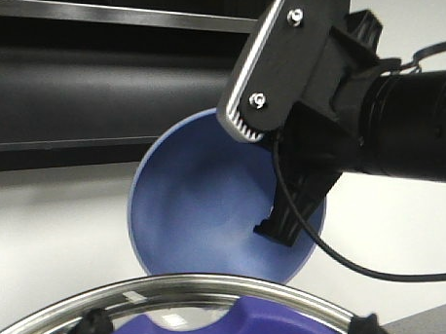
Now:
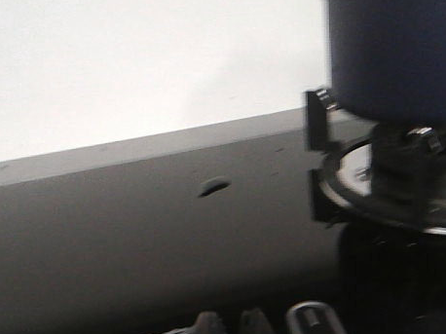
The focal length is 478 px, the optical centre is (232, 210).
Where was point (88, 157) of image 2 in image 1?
out of view
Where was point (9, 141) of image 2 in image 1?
out of view
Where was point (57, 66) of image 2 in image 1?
out of view
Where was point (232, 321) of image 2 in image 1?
out of view
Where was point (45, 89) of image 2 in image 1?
out of view
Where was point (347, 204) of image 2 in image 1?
out of view
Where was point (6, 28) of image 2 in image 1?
out of view
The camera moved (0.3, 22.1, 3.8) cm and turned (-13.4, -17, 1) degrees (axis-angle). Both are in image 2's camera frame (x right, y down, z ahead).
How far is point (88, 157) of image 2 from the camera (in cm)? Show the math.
Same point in image 1: out of view, so can't triangulate
Estimated depth ≈ 51.0 cm
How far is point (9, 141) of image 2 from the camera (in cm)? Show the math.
Same point in image 1: out of view, so can't triangulate
Estimated depth ≈ 52.2 cm
